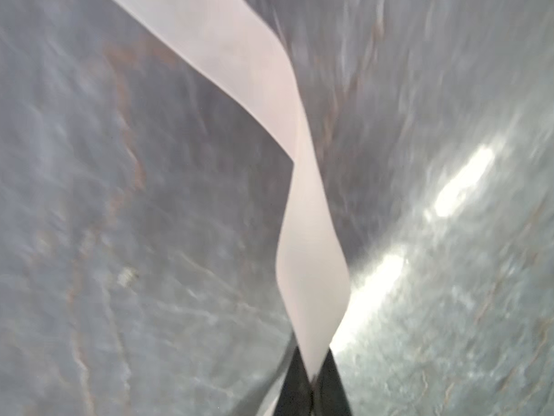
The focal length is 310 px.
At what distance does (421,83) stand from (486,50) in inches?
0.67

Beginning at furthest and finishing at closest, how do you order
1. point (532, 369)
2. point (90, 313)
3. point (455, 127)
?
point (90, 313) → point (532, 369) → point (455, 127)

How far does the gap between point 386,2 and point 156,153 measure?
80 mm

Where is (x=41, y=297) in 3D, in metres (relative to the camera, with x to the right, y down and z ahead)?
(-0.097, 0.035, 0.143)

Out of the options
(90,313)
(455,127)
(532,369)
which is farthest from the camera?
(90,313)

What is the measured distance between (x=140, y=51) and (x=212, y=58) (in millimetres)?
22

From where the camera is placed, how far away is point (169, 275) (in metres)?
0.123

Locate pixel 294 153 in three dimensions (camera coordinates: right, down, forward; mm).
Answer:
(6, -16, 94)

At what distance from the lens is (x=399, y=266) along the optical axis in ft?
0.326

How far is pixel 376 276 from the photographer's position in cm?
10.3

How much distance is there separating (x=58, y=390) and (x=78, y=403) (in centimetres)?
1.1

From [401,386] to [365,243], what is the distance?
0.198 feet

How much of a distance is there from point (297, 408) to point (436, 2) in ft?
0.316

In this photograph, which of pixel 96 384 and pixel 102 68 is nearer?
pixel 102 68

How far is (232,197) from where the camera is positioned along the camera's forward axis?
0.104 metres

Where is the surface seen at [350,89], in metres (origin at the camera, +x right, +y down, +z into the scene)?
(0.021, -0.031, 0.082)

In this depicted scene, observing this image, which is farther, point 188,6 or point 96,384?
point 96,384

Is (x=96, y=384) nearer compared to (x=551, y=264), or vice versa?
(x=551, y=264)

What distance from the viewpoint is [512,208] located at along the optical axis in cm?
8.4

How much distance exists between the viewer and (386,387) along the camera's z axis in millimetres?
120

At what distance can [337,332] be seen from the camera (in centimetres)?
11.5

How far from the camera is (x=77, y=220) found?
123mm

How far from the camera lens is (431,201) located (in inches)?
3.49
